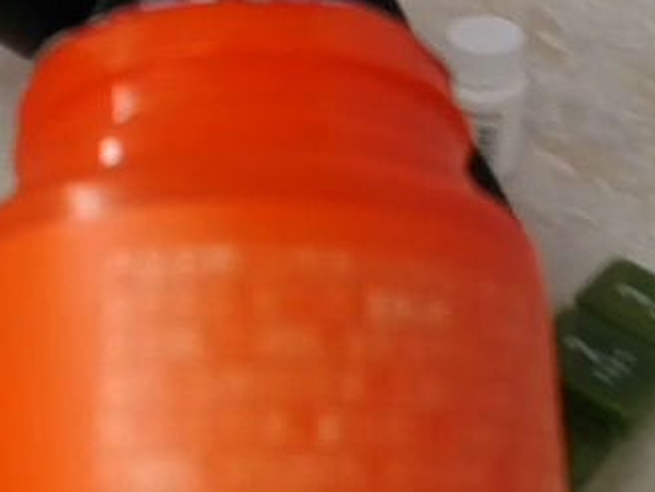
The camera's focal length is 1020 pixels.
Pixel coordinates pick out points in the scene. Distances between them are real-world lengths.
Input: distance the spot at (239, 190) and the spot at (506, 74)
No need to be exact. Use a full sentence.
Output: The actual distance between the spot at (239, 190) and the spot at (506, 74) is close to 32 cm.
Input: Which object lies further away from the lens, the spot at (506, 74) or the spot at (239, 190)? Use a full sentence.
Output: Of the spot at (506, 74) and the spot at (239, 190), the more remote from the camera is the spot at (506, 74).
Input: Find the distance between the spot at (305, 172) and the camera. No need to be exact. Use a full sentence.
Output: The spot at (305, 172) appears at a camera distance of 7 cm.
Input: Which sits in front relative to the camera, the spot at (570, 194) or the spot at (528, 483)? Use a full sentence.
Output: Between the spot at (570, 194) and the spot at (528, 483), the lens is nearest to the spot at (528, 483).
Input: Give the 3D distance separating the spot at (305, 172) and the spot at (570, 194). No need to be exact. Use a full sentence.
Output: The straight-line distance between the spot at (305, 172) and the spot at (570, 194) is 34 cm.
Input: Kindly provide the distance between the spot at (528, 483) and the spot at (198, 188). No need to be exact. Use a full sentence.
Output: Measured in 3D, the distance from the spot at (528, 483) to the spot at (198, 188) is 3 cm.
